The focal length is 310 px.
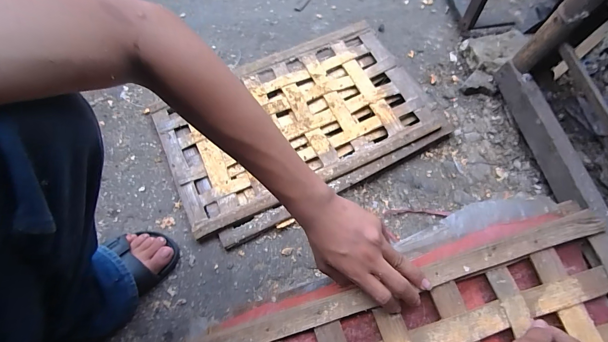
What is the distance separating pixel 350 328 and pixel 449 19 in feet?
2.621

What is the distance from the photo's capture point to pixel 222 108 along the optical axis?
0.284 meters

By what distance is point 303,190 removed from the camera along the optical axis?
33.6 cm

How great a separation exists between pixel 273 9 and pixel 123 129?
481 millimetres

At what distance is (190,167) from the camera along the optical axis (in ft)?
2.017

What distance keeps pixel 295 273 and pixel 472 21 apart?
70.2 cm

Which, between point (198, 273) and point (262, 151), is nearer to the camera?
point (262, 151)

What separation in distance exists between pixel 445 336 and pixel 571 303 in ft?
0.533

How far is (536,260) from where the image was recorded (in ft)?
1.270

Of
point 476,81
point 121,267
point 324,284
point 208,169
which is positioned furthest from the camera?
point 476,81

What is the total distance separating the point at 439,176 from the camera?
2.155 ft

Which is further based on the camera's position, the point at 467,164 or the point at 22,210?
the point at 467,164

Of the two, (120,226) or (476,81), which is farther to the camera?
(476,81)

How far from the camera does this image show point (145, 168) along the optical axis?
0.636m

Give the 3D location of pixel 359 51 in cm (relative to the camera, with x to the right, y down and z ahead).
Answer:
(13.4, -28.6, 73.9)

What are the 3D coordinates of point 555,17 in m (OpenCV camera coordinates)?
(0.432, -0.264, 0.530)

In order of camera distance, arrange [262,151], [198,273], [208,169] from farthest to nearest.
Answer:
[208,169] > [198,273] > [262,151]

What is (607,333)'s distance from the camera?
36.8 centimetres

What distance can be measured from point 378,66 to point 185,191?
1.670 feet

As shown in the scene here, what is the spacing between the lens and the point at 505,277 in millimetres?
380

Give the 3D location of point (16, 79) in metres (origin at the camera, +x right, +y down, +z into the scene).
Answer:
(-0.175, -0.055, 0.187)

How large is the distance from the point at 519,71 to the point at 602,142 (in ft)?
0.836

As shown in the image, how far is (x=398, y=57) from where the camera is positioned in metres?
0.750
